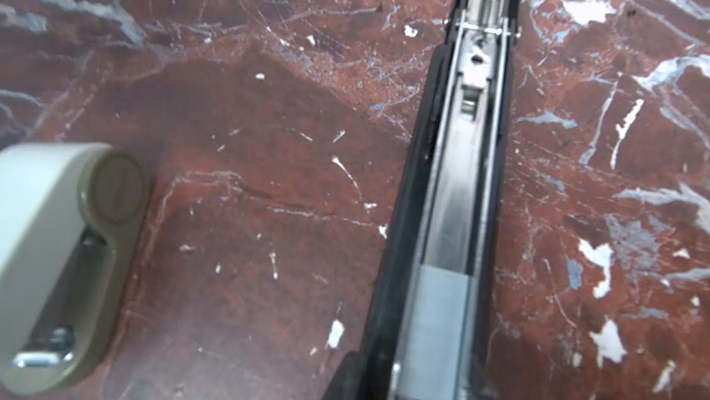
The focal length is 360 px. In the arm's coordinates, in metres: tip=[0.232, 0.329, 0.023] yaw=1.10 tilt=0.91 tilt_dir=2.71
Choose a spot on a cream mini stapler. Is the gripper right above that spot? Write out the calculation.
Cream mini stapler: pixel (16, 272)
Spot straight below the gripper: (400, 369)
Gap right in the image ≈ -0.090 m
Gap up in the image ≈ 0.021 m
Image right, in the arm's axes = (cos(yaw), sin(yaw)) = (cos(1.10), sin(1.10)) = (0.454, 0.891)
Image up, in the arm's axes = (-sin(yaw), cos(yaw)) = (-0.891, 0.454)
Move = gap right × image right + gap up × image up = -0.090 × (0.454, 0.891) + 0.021 × (-0.891, 0.454) = (-0.060, -0.071) m
Target = tip + move = (0.232, 0.329) + (-0.060, -0.071) = (0.172, 0.258) m
Length of the move = √((-0.060)² + (-0.071)²) = 0.093 m
Lined up (within 0.02 m)? 0.093 ≥ 0.02, so no
